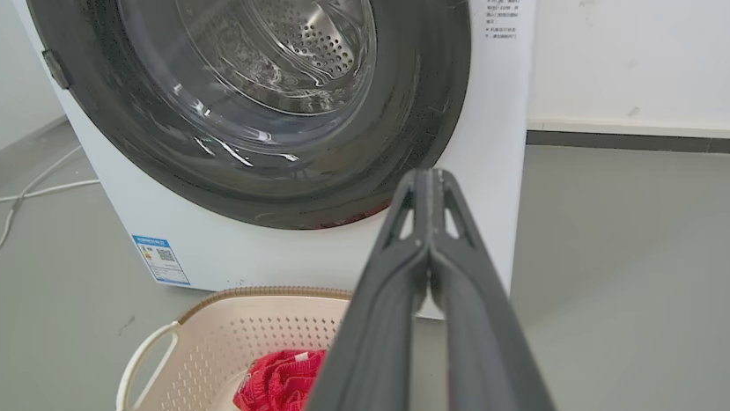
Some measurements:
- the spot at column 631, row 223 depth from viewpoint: 33.1 inches
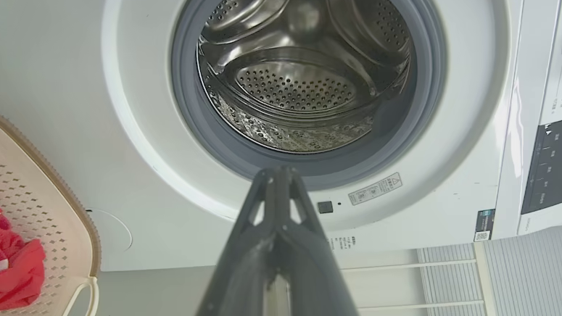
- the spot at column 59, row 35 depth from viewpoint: 17.1 inches
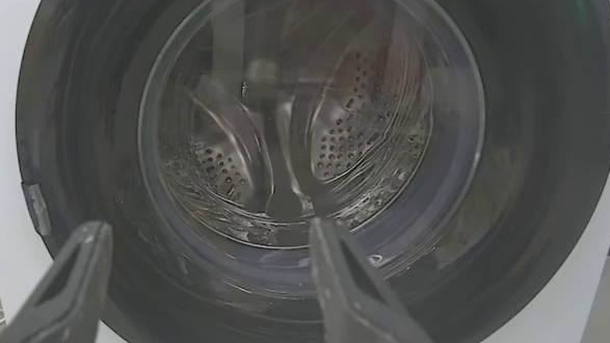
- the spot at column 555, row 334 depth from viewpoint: 22.9 inches
